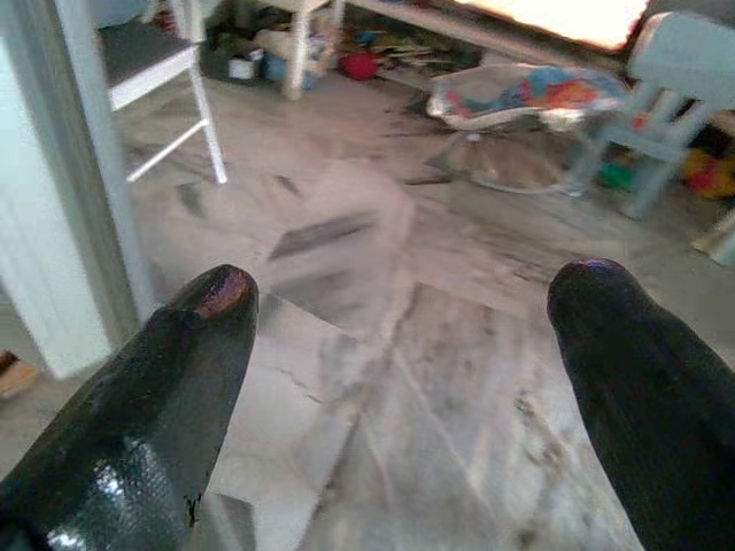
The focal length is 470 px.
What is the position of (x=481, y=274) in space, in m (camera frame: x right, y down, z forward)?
(0.315, 0.015, 1.301)

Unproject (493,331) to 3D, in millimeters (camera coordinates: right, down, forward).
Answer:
(310, 153, 1163)

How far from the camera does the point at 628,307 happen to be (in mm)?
85

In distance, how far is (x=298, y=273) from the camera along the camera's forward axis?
3.806 feet

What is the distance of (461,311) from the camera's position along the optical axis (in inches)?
46.71

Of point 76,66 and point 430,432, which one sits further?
point 430,432

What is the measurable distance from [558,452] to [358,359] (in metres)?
0.455

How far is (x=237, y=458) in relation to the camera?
2.704ft

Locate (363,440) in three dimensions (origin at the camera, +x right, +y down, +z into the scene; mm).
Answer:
(-10, 327, 893)

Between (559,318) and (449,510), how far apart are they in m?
0.853

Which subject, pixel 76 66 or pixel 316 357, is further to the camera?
pixel 316 357

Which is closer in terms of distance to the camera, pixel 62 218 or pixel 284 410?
pixel 62 218

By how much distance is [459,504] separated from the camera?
2.776 ft

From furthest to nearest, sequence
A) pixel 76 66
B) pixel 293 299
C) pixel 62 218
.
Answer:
1. pixel 293 299
2. pixel 62 218
3. pixel 76 66

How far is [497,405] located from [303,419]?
1.375ft

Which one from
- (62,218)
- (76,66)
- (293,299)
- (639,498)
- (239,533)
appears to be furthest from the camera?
(293,299)

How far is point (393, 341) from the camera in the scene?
1072 mm

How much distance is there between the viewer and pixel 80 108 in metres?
0.376

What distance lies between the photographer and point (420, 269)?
4.158 ft

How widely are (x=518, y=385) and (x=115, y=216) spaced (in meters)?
0.901

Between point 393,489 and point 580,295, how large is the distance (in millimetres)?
842

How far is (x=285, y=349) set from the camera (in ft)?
3.273

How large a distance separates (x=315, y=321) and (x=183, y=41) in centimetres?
70.5
